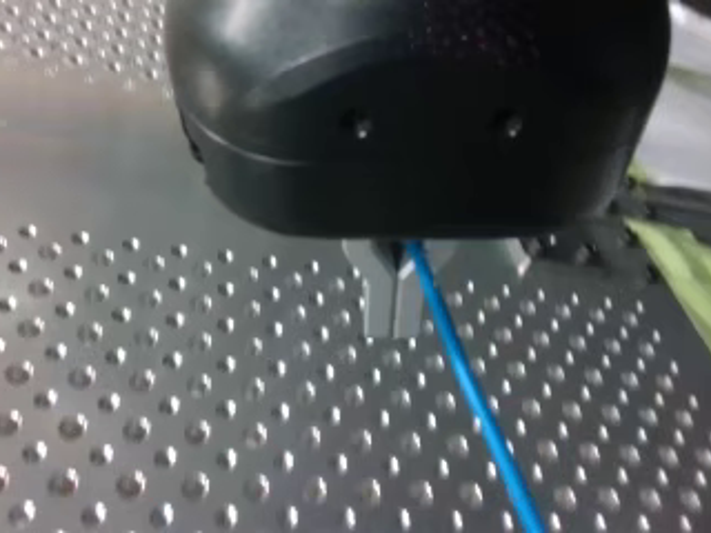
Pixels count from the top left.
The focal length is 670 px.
I need to know if the spot at column 434, row 431 is closer than 60 cm to the camera. Reply YES or NO.
YES.

I need the actual distance from the spot at column 143, row 232 to the spot at column 232, row 347, not the on-screen one. [cm]
7.2

How far into the scene is the spot at column 143, row 232, counting from the camera (cm)?
29.4

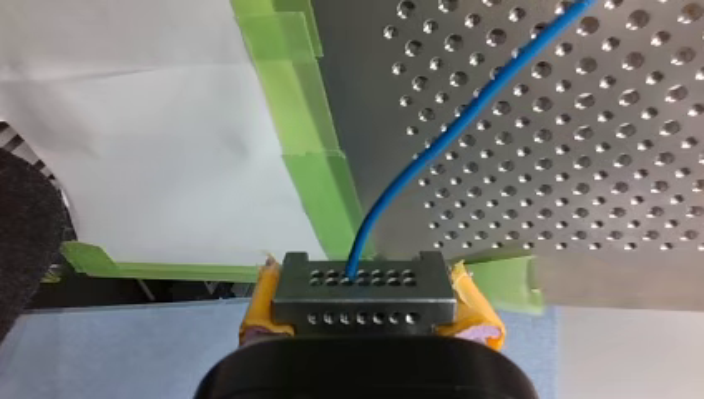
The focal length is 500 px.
I need to know if the spot at column 239, row 135 is closer than 70 cm to the camera. Reply YES or NO.
YES.

I need the actual distance from the spot at column 268, row 108 to the spot at column 349, row 98, not the on-screen one. [cm]
5.4

How far into the scene is the spot at column 349, row 98, counting from the camera (cm)?
29.0

